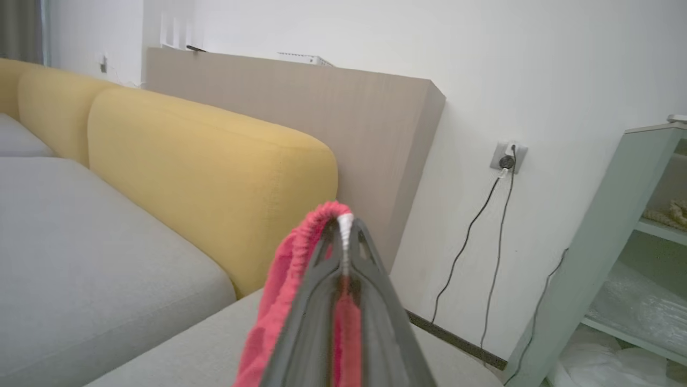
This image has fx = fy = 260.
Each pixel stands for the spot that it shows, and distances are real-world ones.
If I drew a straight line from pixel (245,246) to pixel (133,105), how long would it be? 28.3 inches
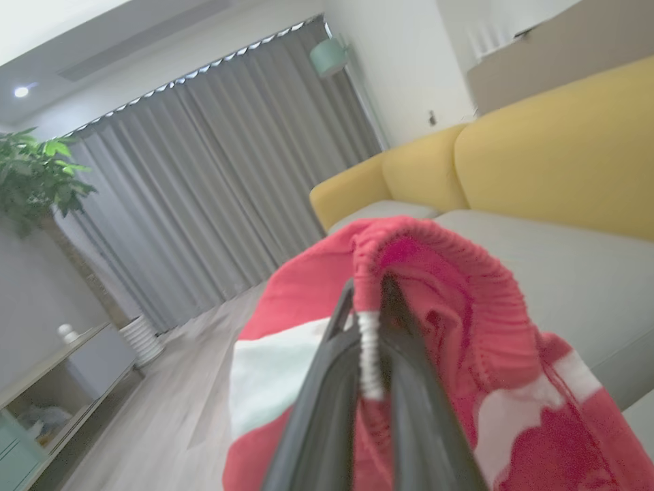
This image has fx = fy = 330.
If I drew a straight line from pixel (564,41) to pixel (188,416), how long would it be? 87.7 inches
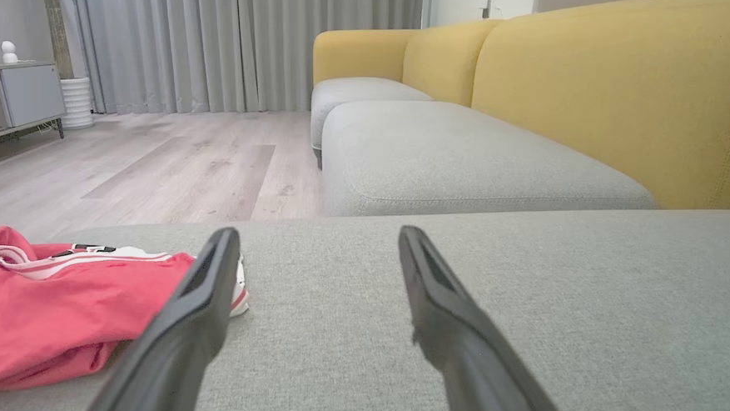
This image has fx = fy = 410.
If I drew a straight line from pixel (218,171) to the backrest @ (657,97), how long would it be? 65.8 inches
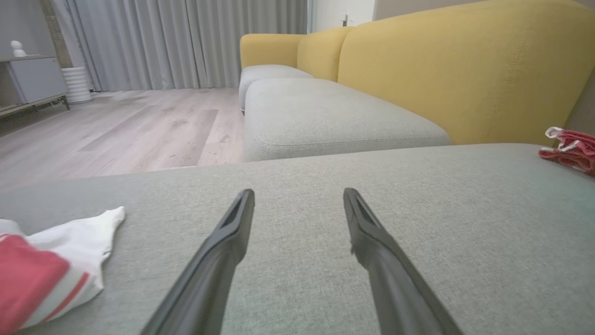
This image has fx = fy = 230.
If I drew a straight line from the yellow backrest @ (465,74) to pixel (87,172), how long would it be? 62.1 inches
